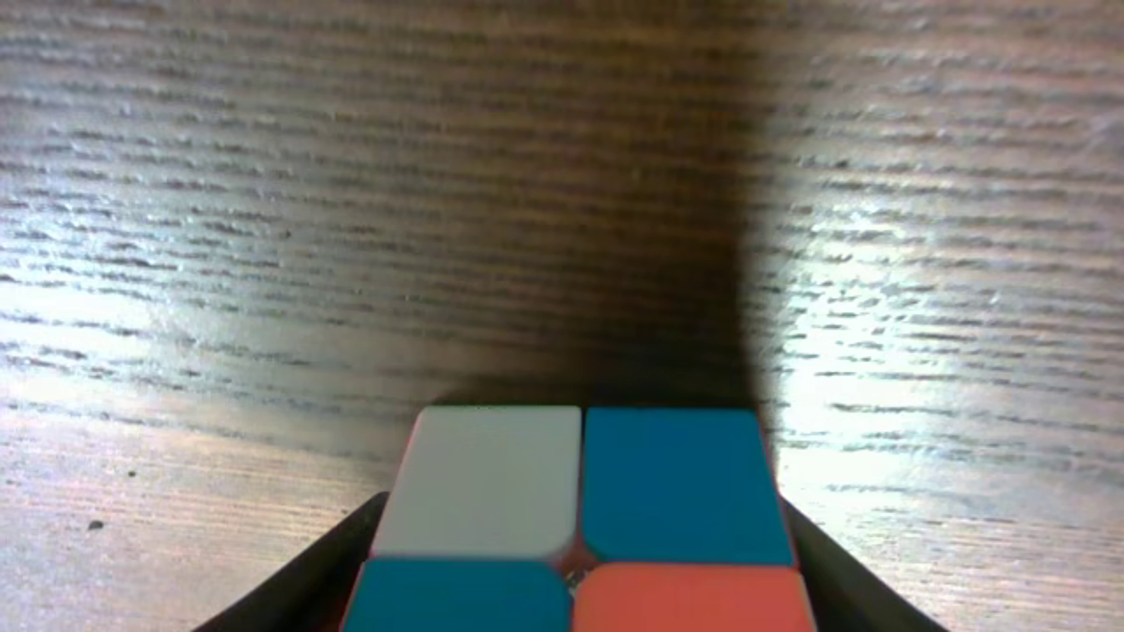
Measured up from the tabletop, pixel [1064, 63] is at 0 millimetres.
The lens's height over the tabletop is 61 millimetres.
